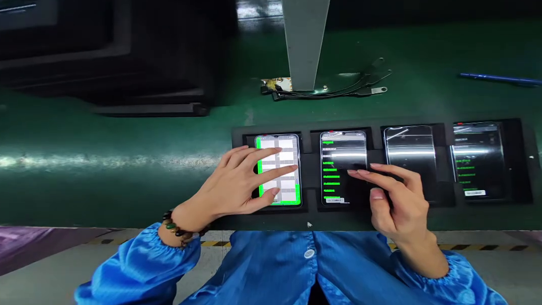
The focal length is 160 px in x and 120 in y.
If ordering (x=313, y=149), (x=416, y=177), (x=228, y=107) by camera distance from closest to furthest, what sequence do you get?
(x=416, y=177)
(x=313, y=149)
(x=228, y=107)

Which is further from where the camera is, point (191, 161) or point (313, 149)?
point (191, 161)

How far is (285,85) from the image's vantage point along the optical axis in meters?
0.31

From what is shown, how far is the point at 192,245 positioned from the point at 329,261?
221 millimetres

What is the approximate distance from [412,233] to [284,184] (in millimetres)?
194

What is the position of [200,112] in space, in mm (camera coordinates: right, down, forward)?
(-132, -100, 323)

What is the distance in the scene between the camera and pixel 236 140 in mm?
283

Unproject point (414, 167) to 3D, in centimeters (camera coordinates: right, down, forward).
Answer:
(24.5, 3.5, 23.6)

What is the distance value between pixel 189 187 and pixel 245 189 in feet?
0.55

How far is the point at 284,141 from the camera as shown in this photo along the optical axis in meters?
0.28

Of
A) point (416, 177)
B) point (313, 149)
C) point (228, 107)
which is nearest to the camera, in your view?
point (416, 177)

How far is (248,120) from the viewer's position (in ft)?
1.04

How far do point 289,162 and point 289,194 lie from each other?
0.247 ft

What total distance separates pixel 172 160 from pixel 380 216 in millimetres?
382

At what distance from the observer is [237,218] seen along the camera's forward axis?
11.16 inches

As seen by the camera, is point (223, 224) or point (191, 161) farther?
point (191, 161)

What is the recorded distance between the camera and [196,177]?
0.33 meters

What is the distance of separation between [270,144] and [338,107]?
0.16 m

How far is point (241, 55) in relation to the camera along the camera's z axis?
32.2 cm

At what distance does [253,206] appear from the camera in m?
0.23

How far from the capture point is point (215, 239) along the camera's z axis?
1194 millimetres

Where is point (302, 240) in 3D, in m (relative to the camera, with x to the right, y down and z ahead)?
(0.063, 0.230, 0.291)
